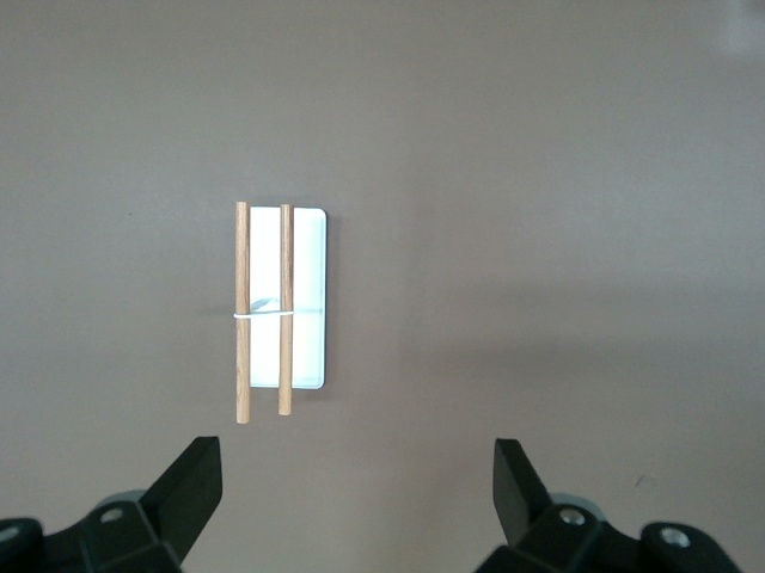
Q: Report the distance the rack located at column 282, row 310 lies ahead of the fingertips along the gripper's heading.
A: The rack located at column 282, row 310: 14.2 in.
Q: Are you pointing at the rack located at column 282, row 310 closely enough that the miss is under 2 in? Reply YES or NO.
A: NO
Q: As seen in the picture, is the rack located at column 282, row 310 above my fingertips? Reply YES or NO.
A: YES.
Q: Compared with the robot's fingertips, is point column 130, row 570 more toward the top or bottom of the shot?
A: Point column 130, row 570 is closer to the bottom edge than the robot's fingertips.
